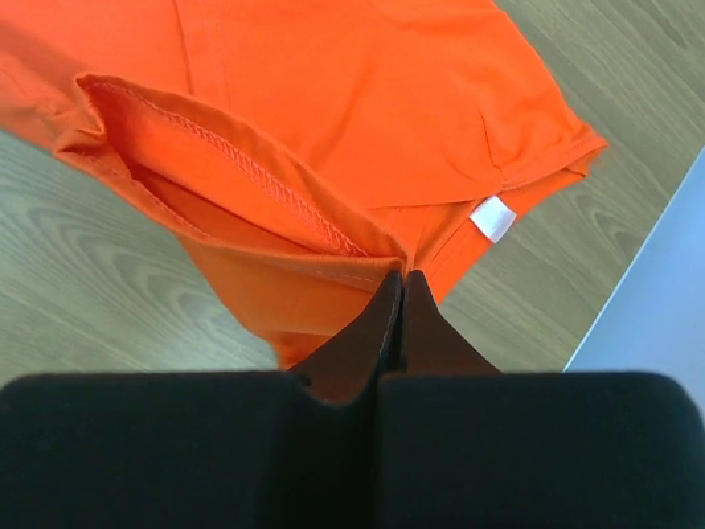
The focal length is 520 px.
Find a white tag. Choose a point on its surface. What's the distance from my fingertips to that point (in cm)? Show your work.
Where the fingertips would meet: pixel (406, 283), depth ≈ 14.9 cm
White tag: pixel (495, 218), depth ≈ 37.1 cm
Ahead = object depth - fingertip depth = 37.1 - 14.9 = 22.2 cm
Right of the fingertips ≈ 5.5 cm
Down from the fingertips ≈ -1.7 cm
Distance = sqrt(ahead^2 + right^2 + down^2) = sqrt(22.2^2 + 5.5^2 + (-1.7)^2) = 22.9 cm
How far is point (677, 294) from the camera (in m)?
0.431
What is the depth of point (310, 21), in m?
0.315
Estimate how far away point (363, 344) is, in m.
0.093
